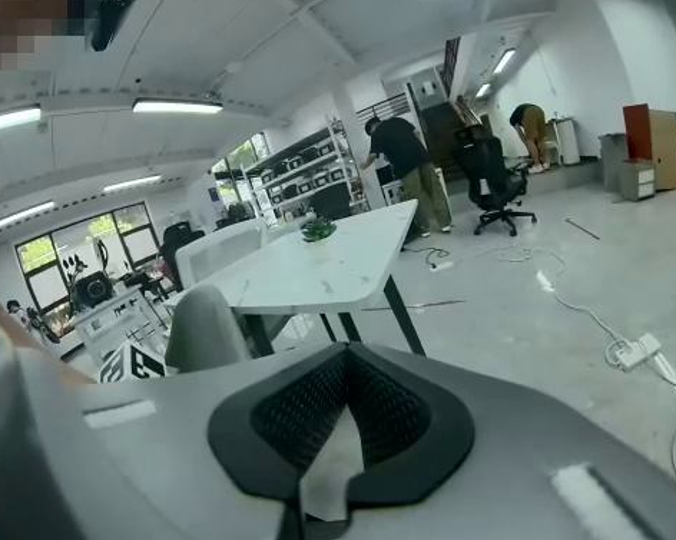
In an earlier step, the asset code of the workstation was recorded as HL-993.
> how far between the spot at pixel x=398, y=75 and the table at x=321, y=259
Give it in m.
It's about 10.46 meters.
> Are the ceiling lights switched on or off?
They are switched on.
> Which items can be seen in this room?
The room contains tables, office chairs, a small plant, shelving, a staircase, windows, ceiling lights, cables on the floor and two people.
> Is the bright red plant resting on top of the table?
The plant is green, not red.
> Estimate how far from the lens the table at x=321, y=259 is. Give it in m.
0.44 meters.
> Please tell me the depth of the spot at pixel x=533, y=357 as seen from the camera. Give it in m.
It's roughly 0.73 meters from the lens.
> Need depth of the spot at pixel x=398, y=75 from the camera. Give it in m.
Maybe 6.66 meters.
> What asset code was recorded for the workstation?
HL-993
